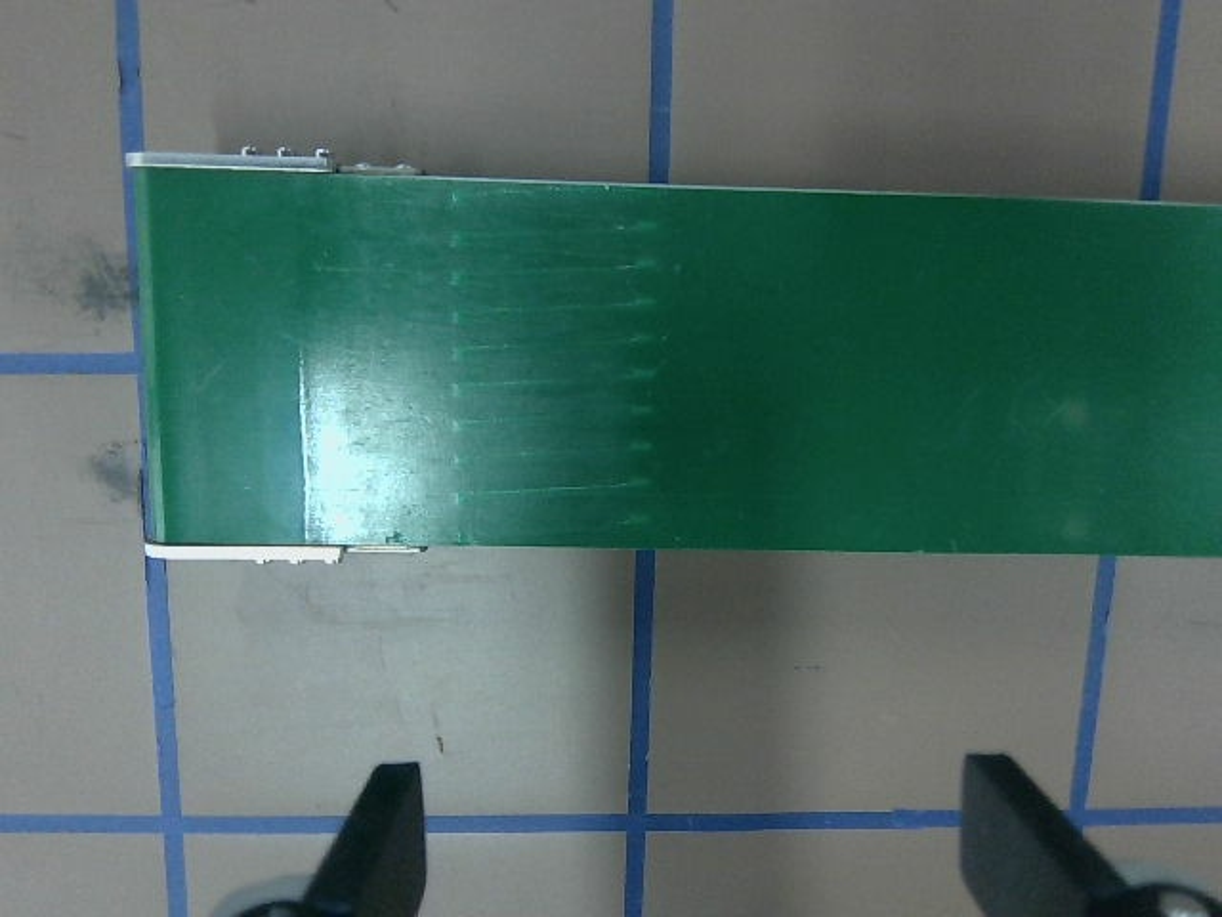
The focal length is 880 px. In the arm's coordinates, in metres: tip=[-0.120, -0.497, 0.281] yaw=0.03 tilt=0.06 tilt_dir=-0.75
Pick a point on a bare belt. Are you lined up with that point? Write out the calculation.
Bare belt: at (669, 365)
Spot straight below the gripper: (625, 523)
Gap right in the image ≈ 0.019 m
Gap up in the image ≈ 0.066 m
Image right, in the arm's axes = (cos(yaw), sin(yaw)) = (cos(0.03), sin(0.03)) = (1.000, 0.030)
Image up, in the arm's axes = (-sin(yaw), cos(yaw)) = (-0.030, 1.000)
Move = gap right × image right + gap up × image up = 0.019 × (1.000, 0.030) + 0.066 × (-0.030, 1.000) = (0.017, 0.067) m
Target = tip + move = (-0.120, -0.497) + (0.017, 0.067) = (-0.103, -0.430) m
Length of the move = √(0.017² + 0.067²) = 0.069 m
Lined up (within 0.02 m)? 0.069 ≥ 0.02, so no
